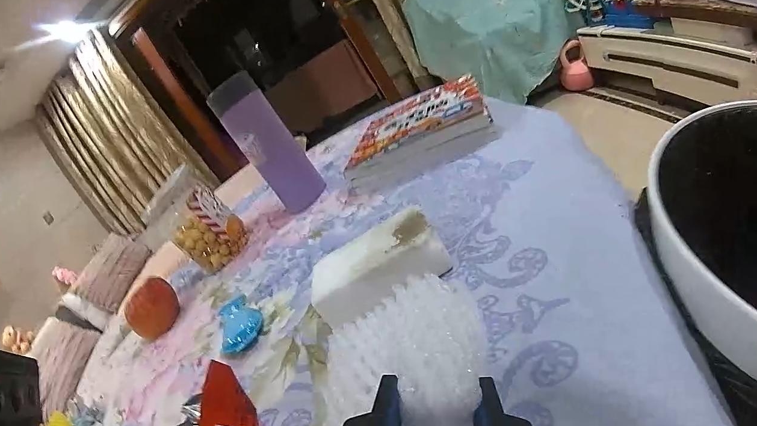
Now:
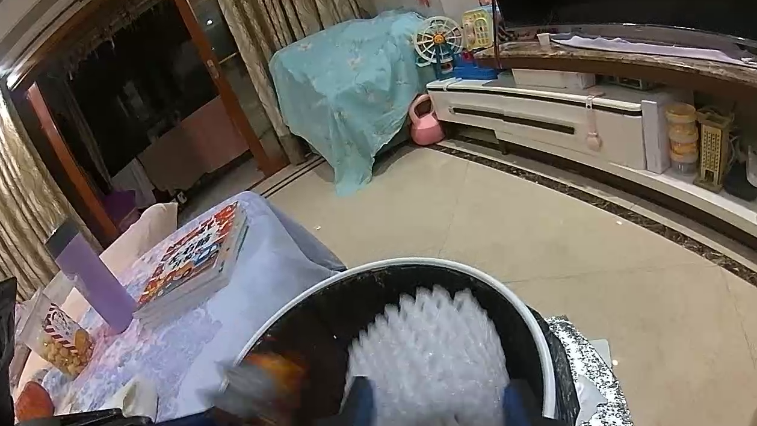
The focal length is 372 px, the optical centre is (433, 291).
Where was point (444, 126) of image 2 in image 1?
[595, 73]
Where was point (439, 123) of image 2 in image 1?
[590, 69]
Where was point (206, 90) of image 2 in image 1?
[327, 37]
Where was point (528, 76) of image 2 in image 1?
[687, 26]
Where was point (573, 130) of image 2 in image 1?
[737, 83]
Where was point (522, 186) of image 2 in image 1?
hidden
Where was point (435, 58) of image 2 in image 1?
[584, 4]
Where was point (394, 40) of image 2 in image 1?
out of view
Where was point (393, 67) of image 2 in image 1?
[543, 10]
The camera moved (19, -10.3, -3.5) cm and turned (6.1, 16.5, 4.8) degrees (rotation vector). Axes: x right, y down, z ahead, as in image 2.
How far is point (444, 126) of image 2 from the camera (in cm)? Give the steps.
Match in image 1: (595, 73)
Lens distortion: too large to triangulate
Depth by eye ≈ 179.0 cm
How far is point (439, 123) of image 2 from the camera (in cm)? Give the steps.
Match in image 1: (590, 69)
Lens distortion: too large to triangulate
Depth by eye ≈ 177.0 cm
